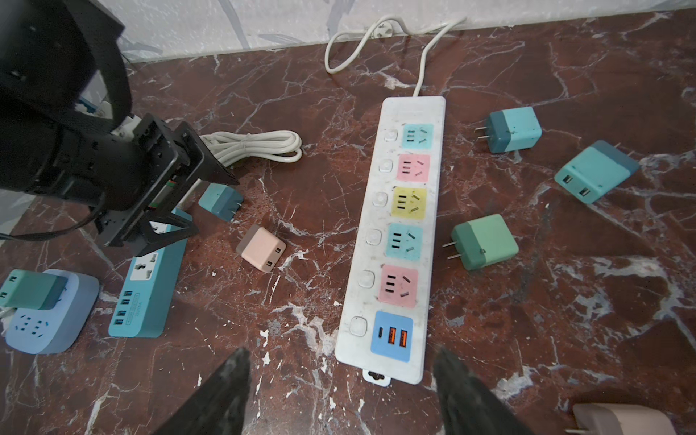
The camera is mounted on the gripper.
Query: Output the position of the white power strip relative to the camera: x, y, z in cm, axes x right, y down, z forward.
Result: (6.3, 1.5, 25.7)
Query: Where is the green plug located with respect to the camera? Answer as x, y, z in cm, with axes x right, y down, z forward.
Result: (14.2, 2.1, 23.6)
